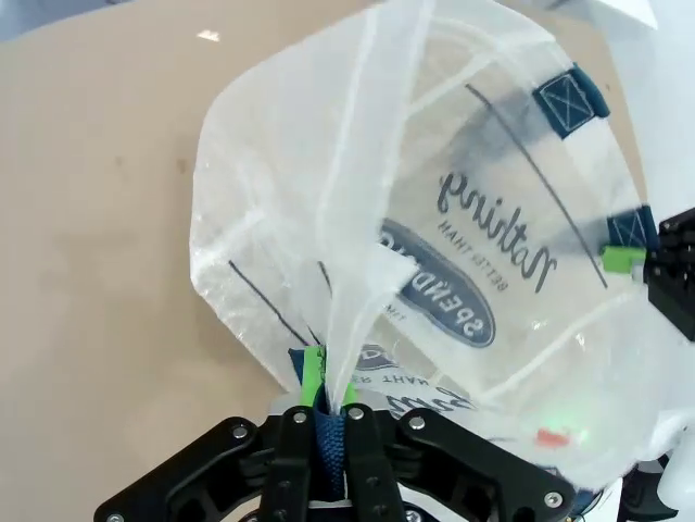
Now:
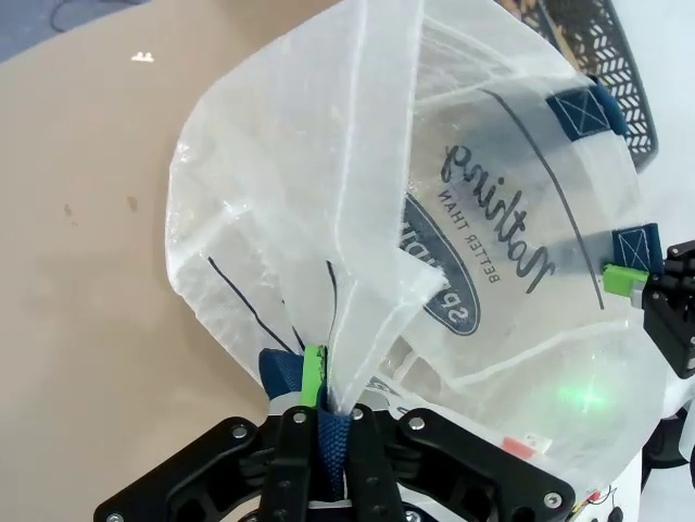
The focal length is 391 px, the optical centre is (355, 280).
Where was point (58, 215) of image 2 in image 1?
[108, 162]
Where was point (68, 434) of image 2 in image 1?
[77, 366]
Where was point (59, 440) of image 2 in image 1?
[65, 371]
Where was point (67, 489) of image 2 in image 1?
[63, 420]
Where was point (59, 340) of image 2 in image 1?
[87, 276]
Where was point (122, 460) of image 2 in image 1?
[123, 400]
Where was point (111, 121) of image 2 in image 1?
[171, 87]
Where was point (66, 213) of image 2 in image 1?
[116, 162]
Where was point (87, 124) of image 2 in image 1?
[149, 86]
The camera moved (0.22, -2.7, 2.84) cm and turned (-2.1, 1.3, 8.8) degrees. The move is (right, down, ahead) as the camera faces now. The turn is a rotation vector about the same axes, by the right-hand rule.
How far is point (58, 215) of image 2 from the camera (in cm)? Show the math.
Same point in image 1: (108, 162)
Lens distortion: too large to triangulate
Depth by eye ≈ 25.1 cm
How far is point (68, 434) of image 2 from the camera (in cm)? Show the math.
Same point in image 1: (77, 366)
Lens distortion: too large to triangulate
Depth by eye ≈ 25.1 cm
